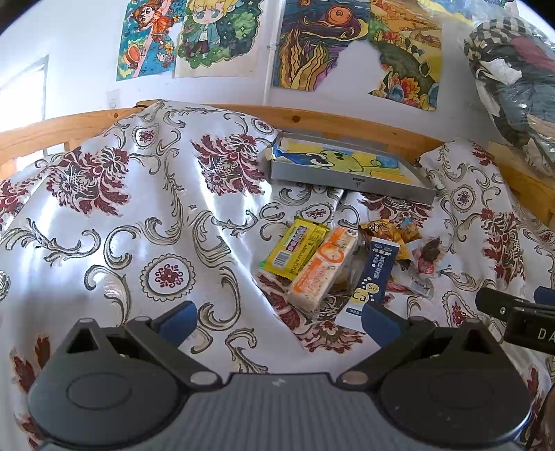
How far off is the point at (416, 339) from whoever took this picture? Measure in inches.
The point at (416, 339) sits 2.9 inches from the camera.

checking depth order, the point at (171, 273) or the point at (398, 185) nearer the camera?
The nearer to the camera, of the point at (171, 273) and the point at (398, 185), is the point at (171, 273).

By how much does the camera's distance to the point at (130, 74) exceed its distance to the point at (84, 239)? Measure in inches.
With the point at (84, 239) set to zero depth, the point at (130, 74) sits at 16.1 inches.

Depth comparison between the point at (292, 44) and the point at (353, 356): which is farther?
Of the point at (292, 44) and the point at (353, 356), the one with the larger depth is the point at (292, 44).

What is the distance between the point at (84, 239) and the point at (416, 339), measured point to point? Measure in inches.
Measured in 3D, the distance from the point at (84, 239) to the point at (416, 339) is 11.9 inches.

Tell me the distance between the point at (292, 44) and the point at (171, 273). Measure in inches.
Taking depth into account, the point at (292, 44) and the point at (171, 273) are 27.8 inches apart.

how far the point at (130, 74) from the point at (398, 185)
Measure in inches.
The straight-line distance between the point at (130, 74) and the point at (398, 185) is 35.0 inches.

